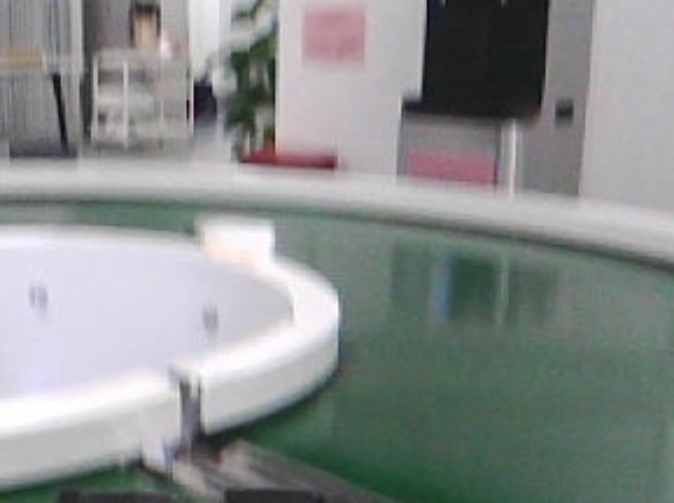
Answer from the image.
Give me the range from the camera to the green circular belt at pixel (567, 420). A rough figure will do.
32 inches
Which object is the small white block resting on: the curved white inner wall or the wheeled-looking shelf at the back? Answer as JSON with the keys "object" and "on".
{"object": "small white block", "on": "curved white inner wall"}
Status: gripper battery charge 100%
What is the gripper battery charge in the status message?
100%
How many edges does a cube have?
A cube has 12 edges.
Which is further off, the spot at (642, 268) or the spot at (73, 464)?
the spot at (642, 268)
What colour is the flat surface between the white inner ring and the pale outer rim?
Green
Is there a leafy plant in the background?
Yes, there is a leafy plant in the background.
